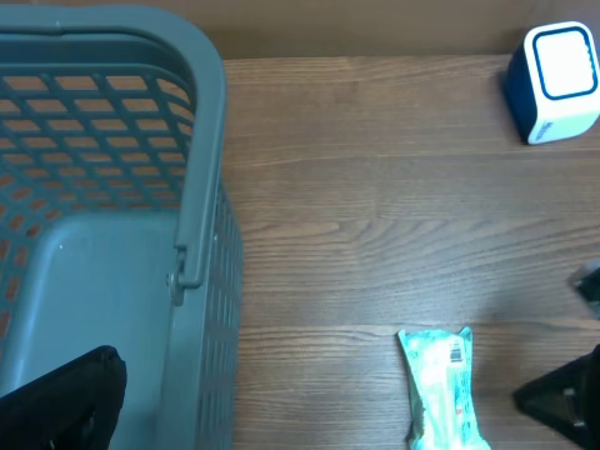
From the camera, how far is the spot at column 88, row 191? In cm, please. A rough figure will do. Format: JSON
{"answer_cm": 46}
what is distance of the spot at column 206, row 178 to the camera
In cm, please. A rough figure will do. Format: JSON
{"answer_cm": 21}
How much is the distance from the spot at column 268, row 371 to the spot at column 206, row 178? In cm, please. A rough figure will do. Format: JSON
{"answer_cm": 30}
